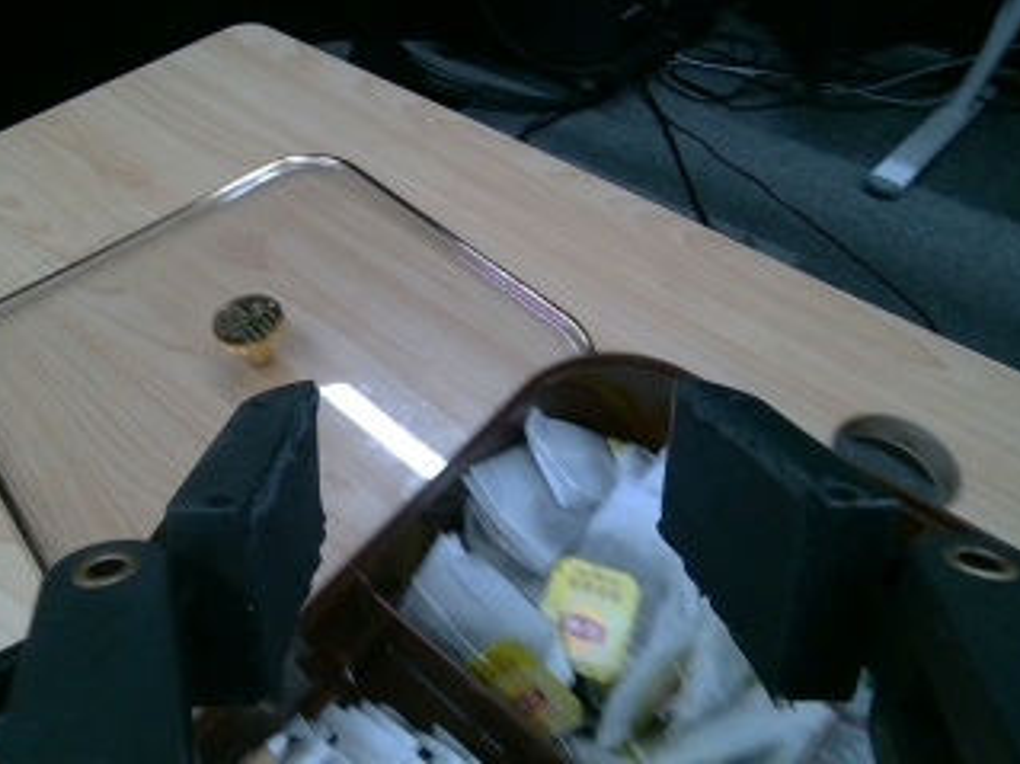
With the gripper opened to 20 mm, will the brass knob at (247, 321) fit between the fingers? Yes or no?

No

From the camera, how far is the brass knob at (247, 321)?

315 mm

